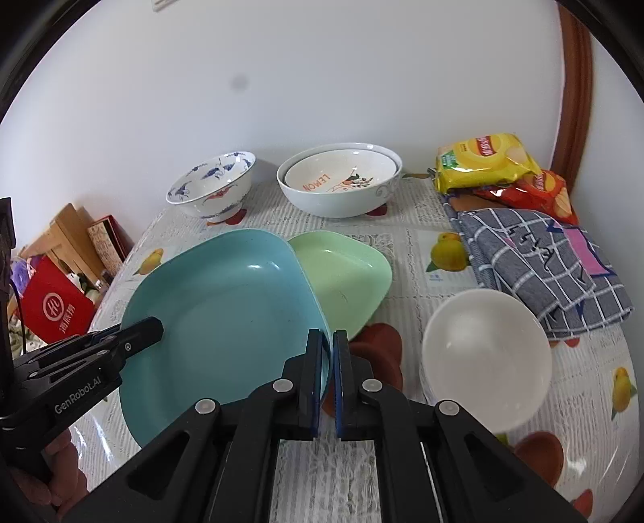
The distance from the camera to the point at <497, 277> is 23 cm.
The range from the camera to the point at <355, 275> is 29 cm.
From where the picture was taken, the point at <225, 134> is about 43 cm away.
